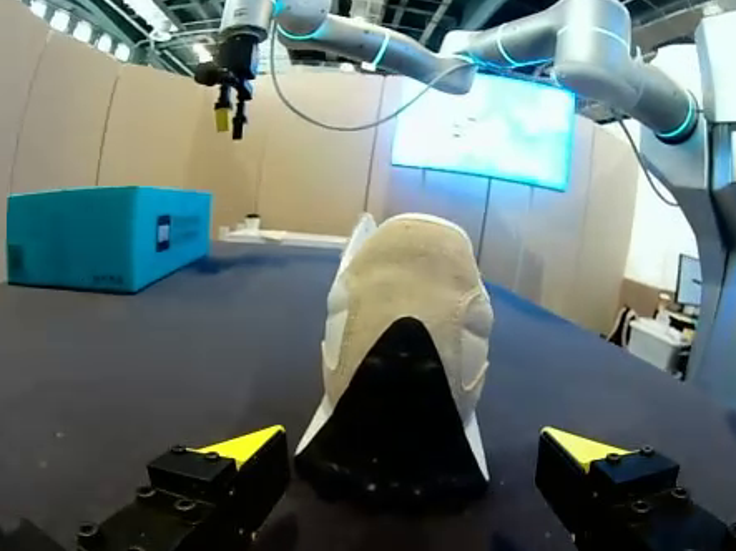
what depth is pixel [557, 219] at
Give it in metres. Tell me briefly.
Somewhere near 2.25 meters.
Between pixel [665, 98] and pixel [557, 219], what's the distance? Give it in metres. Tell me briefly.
I get 2.07 meters.
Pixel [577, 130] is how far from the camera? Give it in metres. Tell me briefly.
Estimated at 2.12 meters.
